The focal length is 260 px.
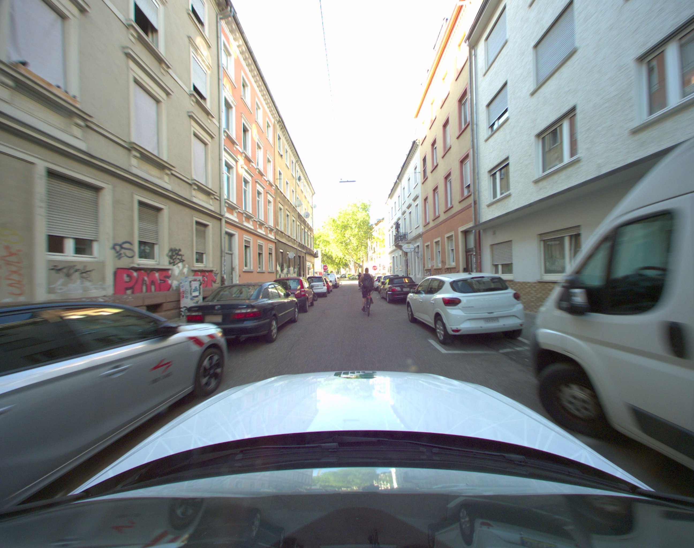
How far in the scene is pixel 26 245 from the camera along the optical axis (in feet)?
16.2

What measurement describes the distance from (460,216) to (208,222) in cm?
1208

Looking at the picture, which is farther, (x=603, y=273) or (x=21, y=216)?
(x=21, y=216)

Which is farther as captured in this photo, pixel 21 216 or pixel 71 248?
pixel 71 248

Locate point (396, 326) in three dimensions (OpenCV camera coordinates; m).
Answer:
(1.31, 1.56, 7.63)

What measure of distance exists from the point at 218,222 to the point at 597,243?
1300cm

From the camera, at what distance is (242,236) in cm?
1467

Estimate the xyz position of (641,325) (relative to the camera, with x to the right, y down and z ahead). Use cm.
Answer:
(203, 37, 182)

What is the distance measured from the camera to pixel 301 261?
31.6 meters

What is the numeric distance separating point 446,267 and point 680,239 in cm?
1469

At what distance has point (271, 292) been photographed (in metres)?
6.57

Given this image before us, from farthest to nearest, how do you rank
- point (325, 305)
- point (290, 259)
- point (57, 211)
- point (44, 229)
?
point (290, 259) → point (325, 305) → point (57, 211) → point (44, 229)

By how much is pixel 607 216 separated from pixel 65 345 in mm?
4334

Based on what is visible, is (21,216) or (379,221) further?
(379,221)

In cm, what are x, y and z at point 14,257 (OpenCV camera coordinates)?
(-616, -28, 474)

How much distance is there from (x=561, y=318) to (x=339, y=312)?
26.8ft

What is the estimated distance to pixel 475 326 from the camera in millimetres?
5228

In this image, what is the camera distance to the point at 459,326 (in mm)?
5285

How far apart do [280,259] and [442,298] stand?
19306 mm

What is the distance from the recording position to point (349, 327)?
7.34m

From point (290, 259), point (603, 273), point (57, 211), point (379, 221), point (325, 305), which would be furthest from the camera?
point (379, 221)

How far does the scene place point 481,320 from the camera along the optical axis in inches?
204

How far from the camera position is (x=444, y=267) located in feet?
53.0
